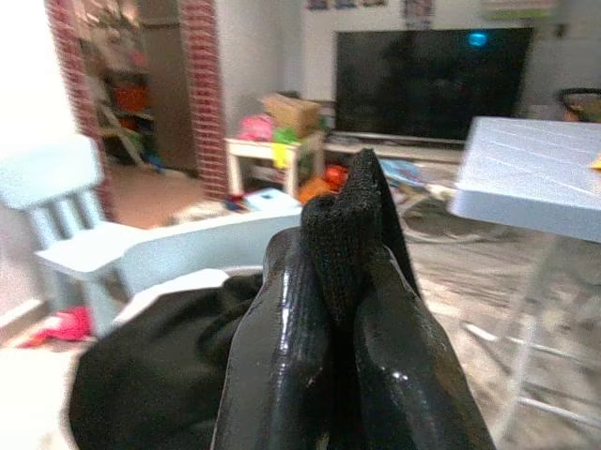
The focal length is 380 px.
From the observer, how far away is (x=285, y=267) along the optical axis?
7.1cm

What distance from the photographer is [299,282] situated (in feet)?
0.222

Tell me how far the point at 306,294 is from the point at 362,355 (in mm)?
14

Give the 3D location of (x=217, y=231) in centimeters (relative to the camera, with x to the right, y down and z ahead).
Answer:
(-15.7, 0.9, 68.0)

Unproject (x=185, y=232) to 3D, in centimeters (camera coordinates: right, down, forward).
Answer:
(-20.8, 1.0, 66.1)

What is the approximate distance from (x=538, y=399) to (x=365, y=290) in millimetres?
1312

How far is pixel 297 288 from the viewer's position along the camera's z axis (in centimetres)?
6.7

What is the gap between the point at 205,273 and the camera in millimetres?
621

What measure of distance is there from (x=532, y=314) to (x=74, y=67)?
166.1cm

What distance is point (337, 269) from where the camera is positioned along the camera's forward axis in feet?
0.214

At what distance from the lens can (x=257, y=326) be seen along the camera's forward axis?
63mm

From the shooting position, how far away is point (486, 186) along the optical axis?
0.536m

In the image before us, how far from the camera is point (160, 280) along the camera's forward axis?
2.186 ft

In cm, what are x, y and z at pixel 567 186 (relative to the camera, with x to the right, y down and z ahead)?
(37.2, -5.8, 54.5)

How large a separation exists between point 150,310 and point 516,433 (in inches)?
40.75

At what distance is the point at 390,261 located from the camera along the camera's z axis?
0.078 metres
